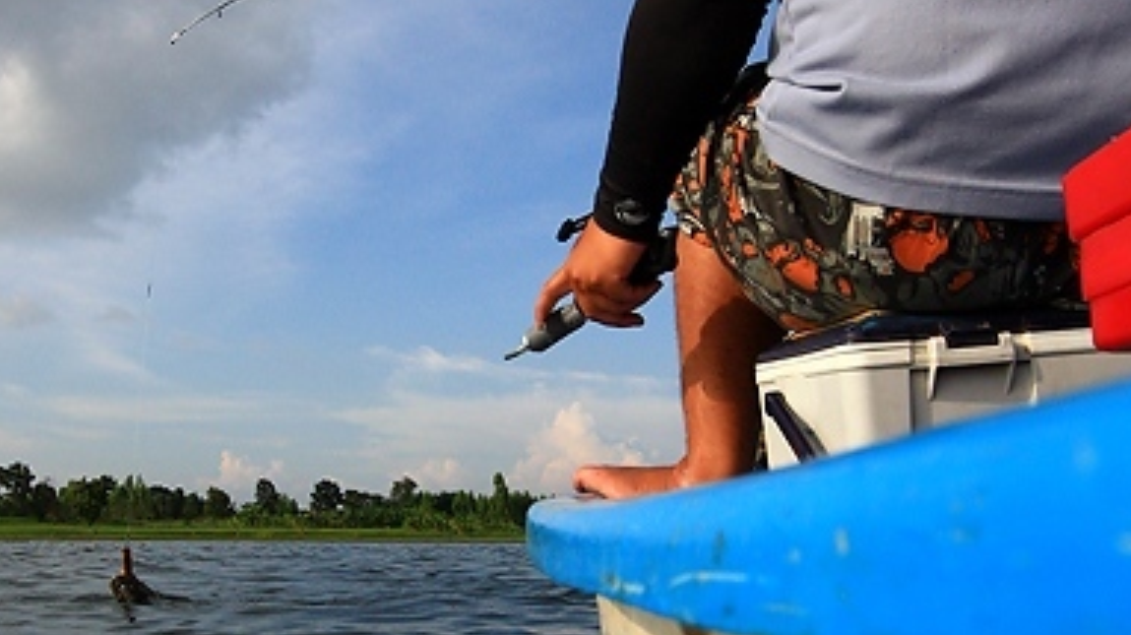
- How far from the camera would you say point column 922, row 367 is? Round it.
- 111 cm.
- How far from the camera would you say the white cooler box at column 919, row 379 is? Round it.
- 111 cm.
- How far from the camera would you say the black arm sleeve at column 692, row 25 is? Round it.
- 118 cm.
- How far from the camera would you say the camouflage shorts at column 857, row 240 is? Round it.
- 111 cm.
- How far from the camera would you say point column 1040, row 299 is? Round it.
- 116 cm.
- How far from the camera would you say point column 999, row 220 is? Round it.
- 107 cm.
